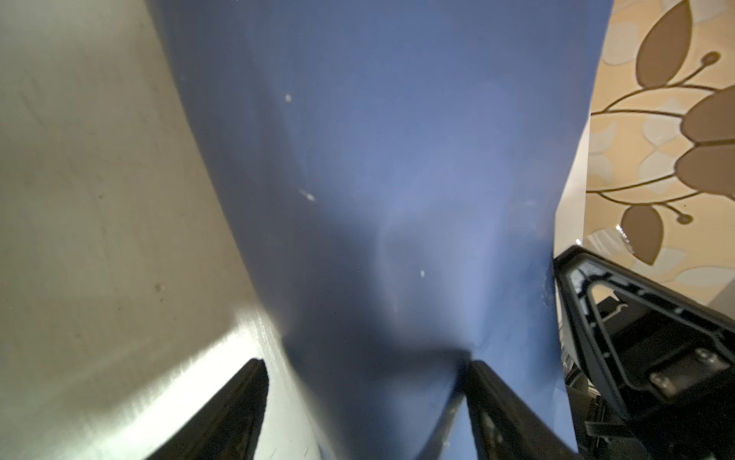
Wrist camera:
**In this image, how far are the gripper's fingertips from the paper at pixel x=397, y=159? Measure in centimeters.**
7.8 cm.

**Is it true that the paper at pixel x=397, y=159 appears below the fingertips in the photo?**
No.

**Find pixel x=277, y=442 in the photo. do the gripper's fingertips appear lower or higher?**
Higher.

